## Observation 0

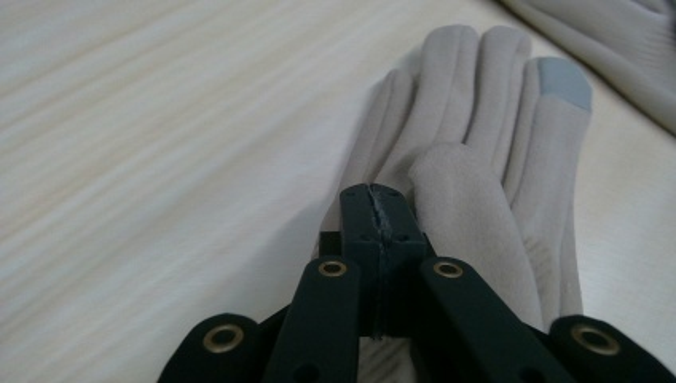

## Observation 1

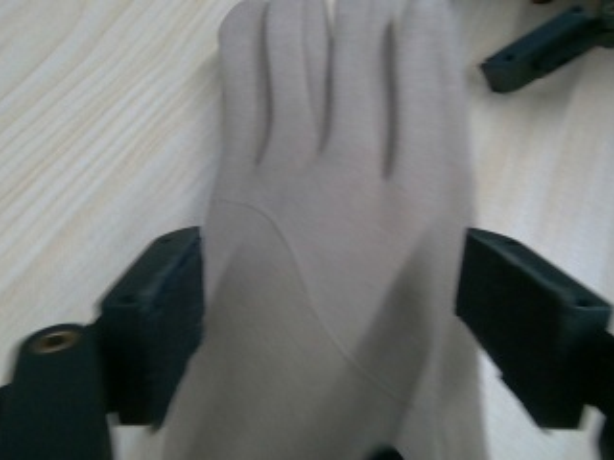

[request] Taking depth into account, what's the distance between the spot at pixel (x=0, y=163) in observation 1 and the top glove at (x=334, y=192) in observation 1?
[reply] 131 mm
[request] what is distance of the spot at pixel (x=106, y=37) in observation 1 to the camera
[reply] 192 mm
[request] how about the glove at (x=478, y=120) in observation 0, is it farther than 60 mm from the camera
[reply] yes
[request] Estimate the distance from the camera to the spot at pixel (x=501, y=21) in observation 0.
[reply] 164 mm
